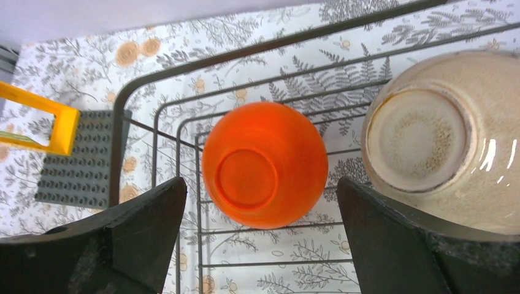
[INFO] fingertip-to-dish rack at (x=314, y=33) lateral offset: 1.4 in to the right
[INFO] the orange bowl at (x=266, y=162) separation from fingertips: 1.4 in
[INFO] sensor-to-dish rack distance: 7.0 in
